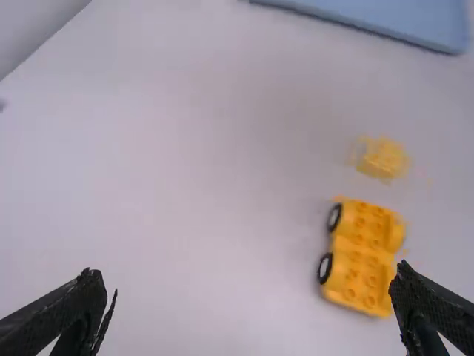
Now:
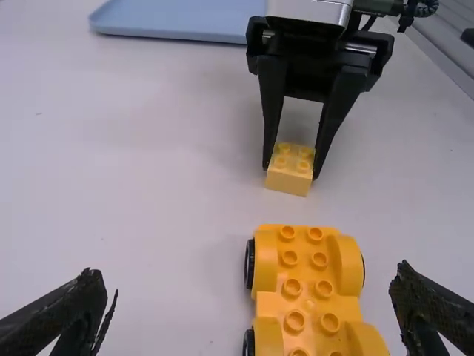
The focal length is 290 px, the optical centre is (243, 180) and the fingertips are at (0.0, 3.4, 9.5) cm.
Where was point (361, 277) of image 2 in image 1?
[400, 244]
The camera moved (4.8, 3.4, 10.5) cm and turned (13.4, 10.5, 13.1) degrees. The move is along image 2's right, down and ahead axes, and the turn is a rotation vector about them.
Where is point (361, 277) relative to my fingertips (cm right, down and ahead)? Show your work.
In image 1: (400, 244)
Lens distortion: small
Corrected for the turn = (400, 244) rotated by (-13.4, -10.5, -13.1) degrees = (362, 279)
Disparity in y = 279 - 277 = 2 px, too small to triangulate
Estimated depth ≈ 14.5 cm
Right of the camera = (x - centre x) * depth / focal length = (361 - 243) * 14.5 / 290 = 5.9 cm
Down from the camera = (y - centre y) * depth / focal length = (277 - 180) * 14.5 / 290 = 4.8 cm
From the fingertips = (right, down, depth) - fingertips = (5.9, 4.8, 14.5) - (0.0, 3.4, 9.5) = (5.9, 1.4, 5.0) cm
Between the fingers? no
